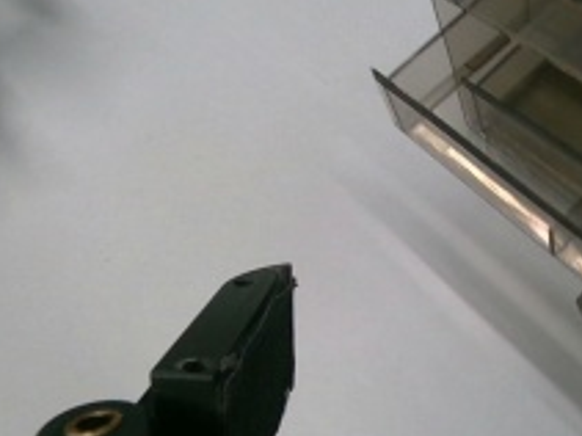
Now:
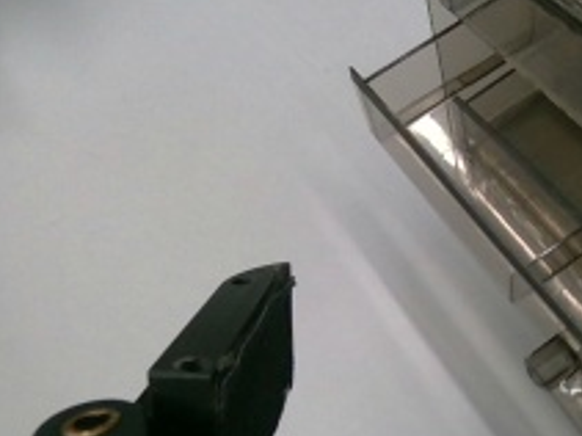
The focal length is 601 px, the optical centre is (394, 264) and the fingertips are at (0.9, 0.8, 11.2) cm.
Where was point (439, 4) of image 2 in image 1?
out of view
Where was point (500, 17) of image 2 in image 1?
[501, 1]
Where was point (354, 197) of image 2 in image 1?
[384, 189]
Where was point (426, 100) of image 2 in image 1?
[440, 90]
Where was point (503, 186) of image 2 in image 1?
[520, 156]
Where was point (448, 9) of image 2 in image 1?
[452, 3]
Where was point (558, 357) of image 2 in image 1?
out of view
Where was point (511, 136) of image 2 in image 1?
[523, 108]
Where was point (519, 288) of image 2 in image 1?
[558, 241]
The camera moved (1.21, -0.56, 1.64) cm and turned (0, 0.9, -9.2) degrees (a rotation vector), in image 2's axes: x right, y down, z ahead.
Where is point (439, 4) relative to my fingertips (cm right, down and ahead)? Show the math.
Same point in image 1: out of view, so can't triangulate
Depth ≈ 16.9 cm
Right of the camera = (x − centre x) × depth / focal length = (439 − 394) × 16.9 / 601 = 1.3 cm
Down from the camera = (y − centre y) × depth / focal length = (4 − 264) × 16.9 / 601 = -7.3 cm
Offset = (right, down, depth) − fingertips = (1.3, -7.3, 16.9) − (0.9, 0.8, 11.2) = (0.4, -8.1, 5.7) cm
Would closing now pinch that exact spot? no
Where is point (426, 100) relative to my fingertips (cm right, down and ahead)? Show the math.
Same point in image 1: (440, 90)
Lens distortion: small
Corrected for the turn = (440, 90) rotated by (0, -0.9, 9.2) degrees = (458, 99)
Shift in x = 458 − 426 = 32 px
Pixels from centre = 458 − 394 = 64 px
Depth = (focal length × move right − pixels from centre × move ahead) / shift = (601 × 1.21 − 64 × 1.64) / 32 = (727.21 − 104.96) / 32 = 622.25 / 32 = 19.4 cm
Right of the camera = (x − centre x) × depth / focal length = (426 − 394) × 19.4 / 601 = 1.0 cm
Down from the camera = (y − centre y) × depth / focal length = (100 − 264) × 19.4 / 601 = -5.3 cm
Offset = (right, down, depth) − fingertips = (1.0, -5.3, 19.4) − (0.9, 0.8, 11.2) = (0.1, -6.1, 8.2) cm
Would closing now pinch that exact spot? no
